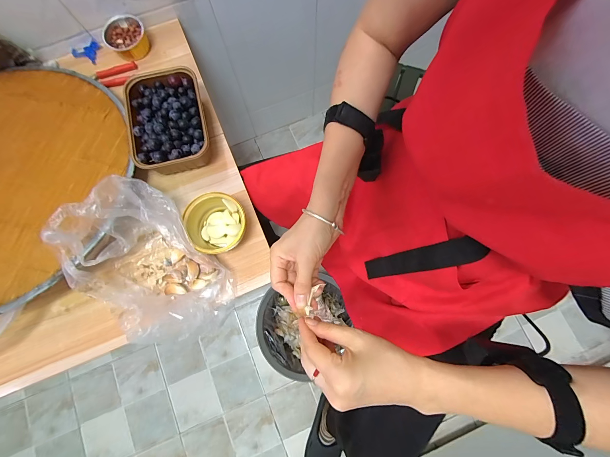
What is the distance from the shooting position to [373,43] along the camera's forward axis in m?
0.293

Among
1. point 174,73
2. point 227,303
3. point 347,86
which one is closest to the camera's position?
point 347,86

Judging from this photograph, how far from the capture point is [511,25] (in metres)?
0.163

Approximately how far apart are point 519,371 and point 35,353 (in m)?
0.661

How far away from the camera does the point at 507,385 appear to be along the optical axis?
9.21 inches

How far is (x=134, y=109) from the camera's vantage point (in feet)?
1.531

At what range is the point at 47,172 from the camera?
437 millimetres

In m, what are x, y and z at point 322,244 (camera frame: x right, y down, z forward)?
(0.019, 0.017, 0.287)

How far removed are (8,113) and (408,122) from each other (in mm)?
654

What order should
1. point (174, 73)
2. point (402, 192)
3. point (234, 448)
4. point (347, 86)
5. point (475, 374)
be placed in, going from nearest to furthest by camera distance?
point (475, 374)
point (347, 86)
point (402, 192)
point (174, 73)
point (234, 448)

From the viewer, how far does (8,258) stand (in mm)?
392

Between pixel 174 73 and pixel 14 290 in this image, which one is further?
pixel 174 73

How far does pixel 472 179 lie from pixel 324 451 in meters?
0.930

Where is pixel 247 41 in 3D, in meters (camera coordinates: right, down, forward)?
(-0.145, -0.478, 0.681)

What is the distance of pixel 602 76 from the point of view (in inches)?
5.68

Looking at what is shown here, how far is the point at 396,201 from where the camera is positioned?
14.57 inches

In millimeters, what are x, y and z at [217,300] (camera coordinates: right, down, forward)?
(-139, 114, 427)

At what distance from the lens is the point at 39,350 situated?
0.433 metres

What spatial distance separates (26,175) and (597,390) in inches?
30.08

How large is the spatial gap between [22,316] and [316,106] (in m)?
1.001

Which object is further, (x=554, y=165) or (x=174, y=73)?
(x=174, y=73)

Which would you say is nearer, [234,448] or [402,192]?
[402,192]

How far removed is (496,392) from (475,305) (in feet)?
0.466
